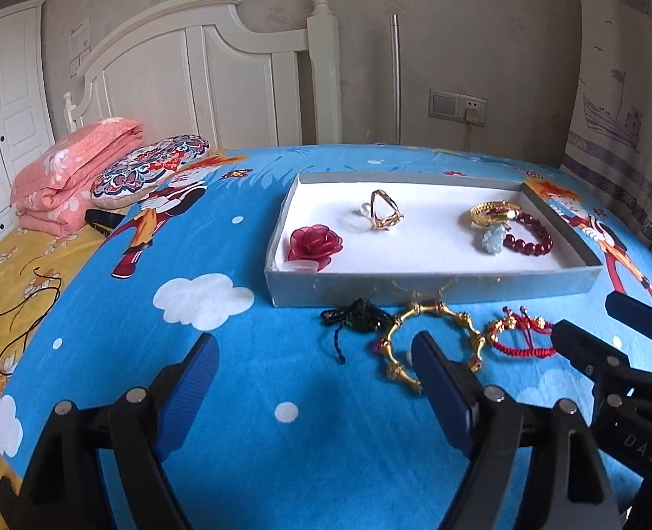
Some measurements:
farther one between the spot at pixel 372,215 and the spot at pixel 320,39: The spot at pixel 320,39.
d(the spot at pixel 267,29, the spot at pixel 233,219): 78.4 centimeters.
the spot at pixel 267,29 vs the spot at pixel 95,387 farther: The spot at pixel 267,29.
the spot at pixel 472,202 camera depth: 30.3 centimeters.
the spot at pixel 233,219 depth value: 30.2 centimeters.
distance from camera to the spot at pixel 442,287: 18.1 centimeters.
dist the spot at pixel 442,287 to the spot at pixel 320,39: 76.5 centimeters.
